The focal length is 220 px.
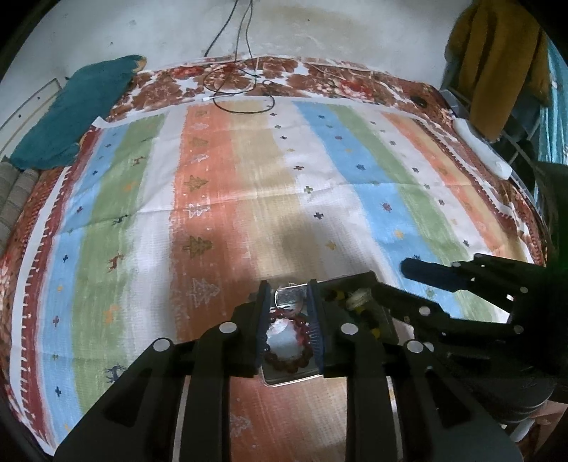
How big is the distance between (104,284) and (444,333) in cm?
37.0

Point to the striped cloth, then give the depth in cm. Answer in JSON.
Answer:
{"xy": [249, 185], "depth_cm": 36.4}

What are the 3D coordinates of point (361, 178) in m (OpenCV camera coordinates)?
(0.148, -0.111, 0.412)

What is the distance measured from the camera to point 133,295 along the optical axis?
226 mm

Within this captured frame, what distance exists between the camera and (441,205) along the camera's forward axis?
1.370 ft

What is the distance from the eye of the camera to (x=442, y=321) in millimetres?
87

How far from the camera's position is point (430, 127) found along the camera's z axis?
2.366ft

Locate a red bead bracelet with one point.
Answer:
[284, 355]

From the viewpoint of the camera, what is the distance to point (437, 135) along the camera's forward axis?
0.687 meters

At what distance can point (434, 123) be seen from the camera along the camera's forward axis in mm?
757

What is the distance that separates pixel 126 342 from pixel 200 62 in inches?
38.51

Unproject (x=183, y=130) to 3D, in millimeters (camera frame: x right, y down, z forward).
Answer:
(-249, -249, 438)

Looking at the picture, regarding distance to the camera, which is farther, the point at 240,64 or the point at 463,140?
the point at 463,140

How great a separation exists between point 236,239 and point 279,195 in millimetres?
109

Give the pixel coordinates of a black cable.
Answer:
(245, 112)

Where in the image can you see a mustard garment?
[497, 60]

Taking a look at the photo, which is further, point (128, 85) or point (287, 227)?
point (128, 85)

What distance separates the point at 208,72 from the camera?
632mm

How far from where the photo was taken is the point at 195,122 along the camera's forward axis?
1.509 feet

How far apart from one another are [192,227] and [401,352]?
0.990ft

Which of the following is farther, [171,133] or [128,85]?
[128,85]

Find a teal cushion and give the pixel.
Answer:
(78, 110)
